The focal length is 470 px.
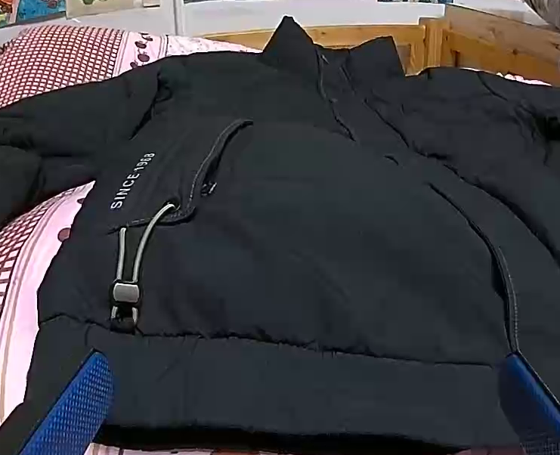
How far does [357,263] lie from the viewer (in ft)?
0.667

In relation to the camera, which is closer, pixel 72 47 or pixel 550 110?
pixel 550 110

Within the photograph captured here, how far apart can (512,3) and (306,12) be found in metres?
0.696

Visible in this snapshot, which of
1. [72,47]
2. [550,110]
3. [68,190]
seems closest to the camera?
[68,190]

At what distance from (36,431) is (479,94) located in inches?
25.47

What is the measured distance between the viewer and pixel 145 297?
0.594 feet

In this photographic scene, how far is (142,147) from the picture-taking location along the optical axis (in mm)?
275

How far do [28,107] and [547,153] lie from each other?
56.7cm

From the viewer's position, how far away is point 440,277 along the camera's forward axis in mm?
212

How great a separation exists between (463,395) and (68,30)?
708 millimetres

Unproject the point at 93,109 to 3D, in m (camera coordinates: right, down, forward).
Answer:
(-0.189, -0.117, 0.434)

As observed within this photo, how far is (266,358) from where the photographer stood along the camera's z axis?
0.554ft

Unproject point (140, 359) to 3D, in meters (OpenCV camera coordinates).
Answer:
(-0.053, 0.050, 0.168)

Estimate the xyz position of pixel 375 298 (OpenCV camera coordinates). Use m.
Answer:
(0.040, 0.030, 0.194)

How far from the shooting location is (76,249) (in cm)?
19.7

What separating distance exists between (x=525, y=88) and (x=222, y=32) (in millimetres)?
829

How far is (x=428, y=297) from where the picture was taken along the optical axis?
0.204 metres

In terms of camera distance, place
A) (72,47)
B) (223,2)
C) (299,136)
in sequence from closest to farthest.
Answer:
(299,136) < (72,47) < (223,2)

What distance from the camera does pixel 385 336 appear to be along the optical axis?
0.600ft

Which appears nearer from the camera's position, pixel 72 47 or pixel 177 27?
pixel 72 47

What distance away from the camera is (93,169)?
39.3 cm

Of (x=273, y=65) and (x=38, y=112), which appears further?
(x=273, y=65)

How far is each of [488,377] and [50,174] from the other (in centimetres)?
36.6
